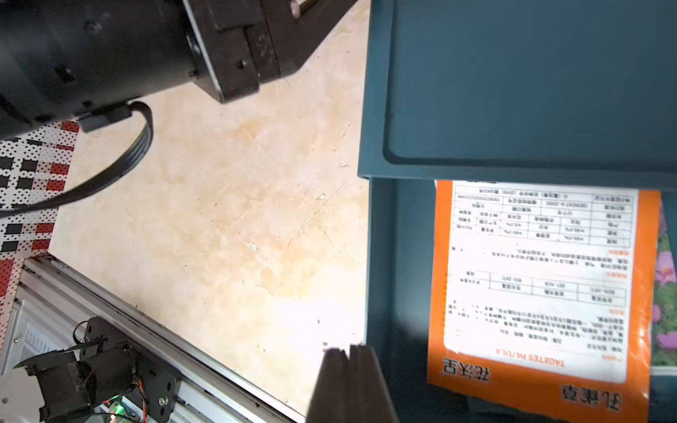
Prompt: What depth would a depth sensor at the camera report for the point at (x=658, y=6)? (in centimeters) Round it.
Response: 12 centimetres

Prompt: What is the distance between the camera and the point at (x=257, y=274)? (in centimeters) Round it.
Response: 45 centimetres

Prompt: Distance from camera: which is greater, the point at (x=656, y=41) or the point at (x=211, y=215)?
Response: the point at (x=211, y=215)

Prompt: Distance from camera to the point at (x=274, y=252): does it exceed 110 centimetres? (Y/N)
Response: N

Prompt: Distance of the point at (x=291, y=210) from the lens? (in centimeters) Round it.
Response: 43 centimetres

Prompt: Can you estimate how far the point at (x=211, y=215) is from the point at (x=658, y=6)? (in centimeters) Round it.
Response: 48 centimetres

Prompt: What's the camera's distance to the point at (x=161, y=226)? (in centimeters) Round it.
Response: 52 centimetres

